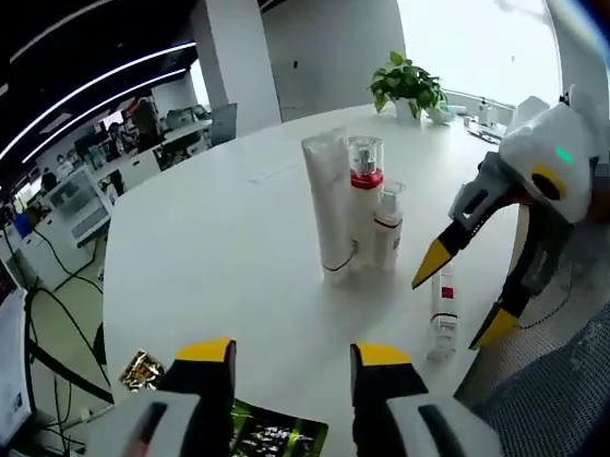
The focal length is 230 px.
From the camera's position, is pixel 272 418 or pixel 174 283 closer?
pixel 272 418

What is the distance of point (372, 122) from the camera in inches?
40.09

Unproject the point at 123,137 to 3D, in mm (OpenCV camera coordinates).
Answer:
(-2484, -1317, 2283)

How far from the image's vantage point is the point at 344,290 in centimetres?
28.0

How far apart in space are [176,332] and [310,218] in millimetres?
290

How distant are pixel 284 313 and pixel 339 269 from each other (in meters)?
0.085

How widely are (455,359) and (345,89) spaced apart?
3203 mm

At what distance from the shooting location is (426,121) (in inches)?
40.17

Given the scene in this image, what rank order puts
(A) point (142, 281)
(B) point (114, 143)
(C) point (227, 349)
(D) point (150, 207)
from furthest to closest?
1. (B) point (114, 143)
2. (D) point (150, 207)
3. (A) point (142, 281)
4. (C) point (227, 349)

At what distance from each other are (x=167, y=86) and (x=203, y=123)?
298.5 cm

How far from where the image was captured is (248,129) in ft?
9.089

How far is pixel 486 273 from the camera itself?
256 mm

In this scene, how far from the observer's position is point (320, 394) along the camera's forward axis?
0.180 m

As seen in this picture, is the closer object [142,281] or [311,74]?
[142,281]

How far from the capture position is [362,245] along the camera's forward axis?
0.281 meters

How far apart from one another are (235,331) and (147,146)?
2.421 meters

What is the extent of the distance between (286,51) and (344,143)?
3.846 m

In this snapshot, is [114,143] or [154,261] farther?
[114,143]

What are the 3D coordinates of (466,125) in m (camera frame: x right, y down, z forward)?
(0.938, -0.605, 0.993)

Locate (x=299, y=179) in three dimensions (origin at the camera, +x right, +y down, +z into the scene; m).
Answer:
(-0.013, -0.120, 0.554)

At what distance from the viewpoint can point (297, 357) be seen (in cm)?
21.6

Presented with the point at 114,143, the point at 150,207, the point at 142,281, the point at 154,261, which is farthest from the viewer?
the point at 114,143

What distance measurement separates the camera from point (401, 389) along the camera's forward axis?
0.060 m
